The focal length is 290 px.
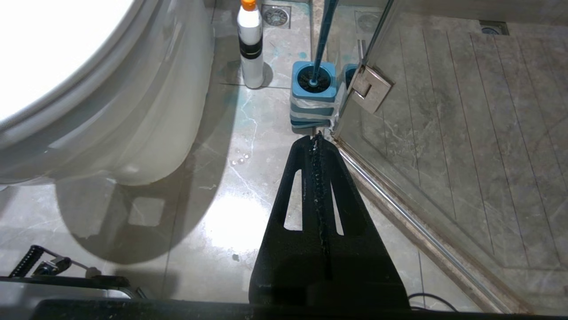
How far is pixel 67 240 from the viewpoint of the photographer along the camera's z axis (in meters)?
0.657

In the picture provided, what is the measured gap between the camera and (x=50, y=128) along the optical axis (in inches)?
11.39

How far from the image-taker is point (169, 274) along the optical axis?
640mm

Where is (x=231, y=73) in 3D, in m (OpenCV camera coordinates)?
(-0.163, -0.263, 0.850)

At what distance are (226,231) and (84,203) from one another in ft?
1.143

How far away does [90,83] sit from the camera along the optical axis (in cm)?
29.4

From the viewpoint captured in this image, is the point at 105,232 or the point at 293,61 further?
the point at 293,61

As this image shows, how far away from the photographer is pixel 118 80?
1.037 ft

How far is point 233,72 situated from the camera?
852mm

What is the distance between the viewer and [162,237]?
0.668 metres

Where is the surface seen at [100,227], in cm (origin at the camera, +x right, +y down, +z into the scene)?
(-43.6, 15.1, 67.0)

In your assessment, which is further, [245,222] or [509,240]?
[245,222]

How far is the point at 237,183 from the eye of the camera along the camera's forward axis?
0.726 meters

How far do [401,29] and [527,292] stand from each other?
57.9 cm

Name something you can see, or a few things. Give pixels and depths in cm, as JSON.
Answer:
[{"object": "cleaner", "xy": [250, 45], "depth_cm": 67.9}]

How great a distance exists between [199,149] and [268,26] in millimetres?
463

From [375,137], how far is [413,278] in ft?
1.099

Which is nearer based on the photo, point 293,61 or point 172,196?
point 172,196
